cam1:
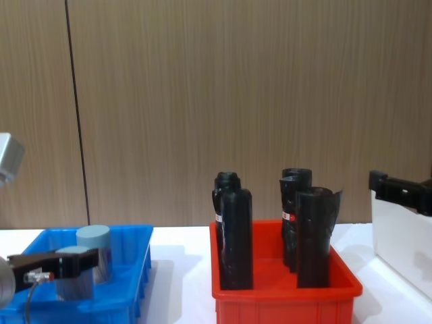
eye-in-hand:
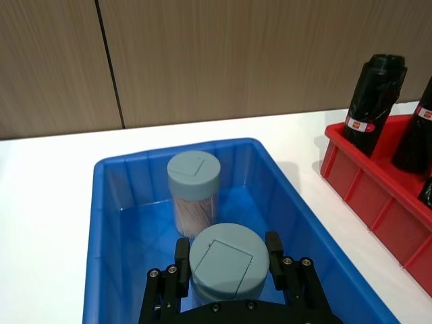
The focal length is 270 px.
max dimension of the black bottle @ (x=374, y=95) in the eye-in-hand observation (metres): 0.103
